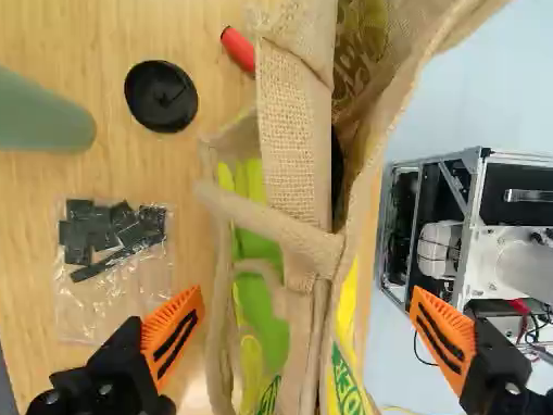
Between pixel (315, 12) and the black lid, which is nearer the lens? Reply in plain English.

Pretty sure it's pixel (315, 12).

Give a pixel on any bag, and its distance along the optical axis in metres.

(296, 175), 0.120 m

